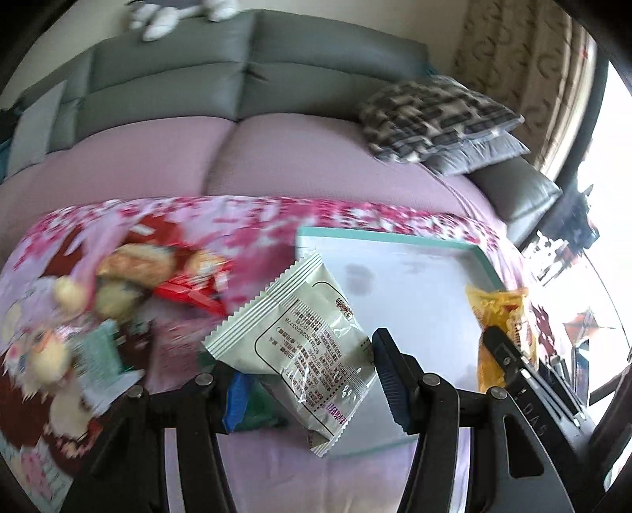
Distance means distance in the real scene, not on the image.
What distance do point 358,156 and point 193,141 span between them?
41.8 centimetres

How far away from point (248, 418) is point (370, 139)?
60.5cm

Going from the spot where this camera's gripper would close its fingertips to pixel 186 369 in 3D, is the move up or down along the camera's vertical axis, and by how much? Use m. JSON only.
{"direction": "down", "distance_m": 0.039}

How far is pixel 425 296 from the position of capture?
0.276 m

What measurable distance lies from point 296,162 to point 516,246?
0.805 m

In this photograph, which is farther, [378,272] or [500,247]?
[500,247]

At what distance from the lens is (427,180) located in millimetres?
495

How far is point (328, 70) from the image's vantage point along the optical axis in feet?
2.262

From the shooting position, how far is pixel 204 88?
0.615 meters

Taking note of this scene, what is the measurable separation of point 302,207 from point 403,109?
0.412 meters

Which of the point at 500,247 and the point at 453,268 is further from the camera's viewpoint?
the point at 500,247

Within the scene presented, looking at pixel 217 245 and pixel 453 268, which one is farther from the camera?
pixel 453 268

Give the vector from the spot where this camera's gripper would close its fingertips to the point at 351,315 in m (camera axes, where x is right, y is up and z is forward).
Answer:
(0.017, 0.015, -0.023)

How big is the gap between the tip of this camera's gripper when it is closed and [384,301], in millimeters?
150

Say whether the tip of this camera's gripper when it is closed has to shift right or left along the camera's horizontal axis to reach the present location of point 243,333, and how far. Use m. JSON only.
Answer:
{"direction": "left", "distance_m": 0.027}

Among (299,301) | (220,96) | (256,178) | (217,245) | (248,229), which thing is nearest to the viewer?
(299,301)

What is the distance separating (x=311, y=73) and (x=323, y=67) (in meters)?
0.071

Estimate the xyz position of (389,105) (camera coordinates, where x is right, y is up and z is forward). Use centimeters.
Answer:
(19.3, 43.5, 50.1)

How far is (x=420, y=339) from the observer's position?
0.234 metres

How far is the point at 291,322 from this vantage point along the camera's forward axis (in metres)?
0.096

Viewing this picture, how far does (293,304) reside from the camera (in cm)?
9.9

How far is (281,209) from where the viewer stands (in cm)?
33.6

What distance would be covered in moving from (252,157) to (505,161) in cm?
73.1

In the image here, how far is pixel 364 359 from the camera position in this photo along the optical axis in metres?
0.110

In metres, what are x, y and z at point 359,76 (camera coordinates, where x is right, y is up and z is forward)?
(0.173, 0.768, 0.713)

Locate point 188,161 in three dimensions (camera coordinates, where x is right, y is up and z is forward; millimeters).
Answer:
(-277, 241, 438)

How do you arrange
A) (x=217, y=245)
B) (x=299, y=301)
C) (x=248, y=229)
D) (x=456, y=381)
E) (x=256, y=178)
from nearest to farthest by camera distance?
1. (x=299, y=301)
2. (x=456, y=381)
3. (x=217, y=245)
4. (x=248, y=229)
5. (x=256, y=178)
